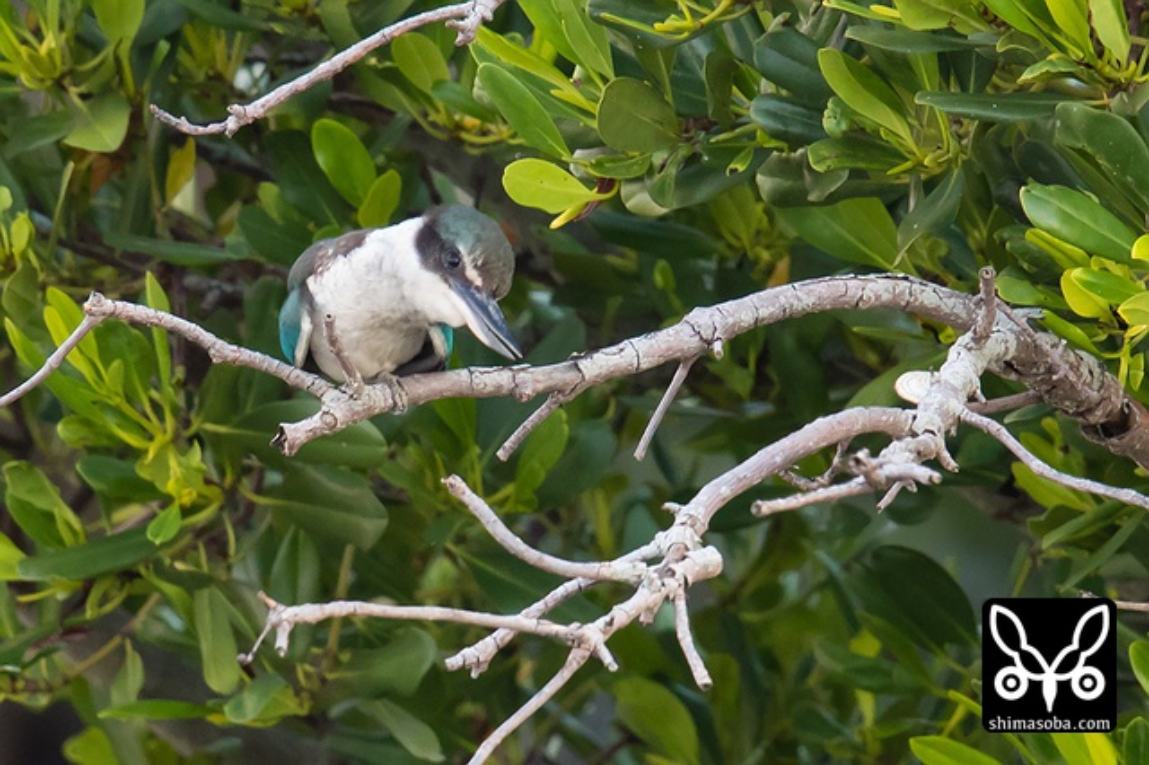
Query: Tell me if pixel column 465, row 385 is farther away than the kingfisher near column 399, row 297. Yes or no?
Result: no
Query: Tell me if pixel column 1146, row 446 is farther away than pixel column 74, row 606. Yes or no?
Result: no
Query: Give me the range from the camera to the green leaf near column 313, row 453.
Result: 138 cm
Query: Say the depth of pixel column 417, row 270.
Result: 132 cm
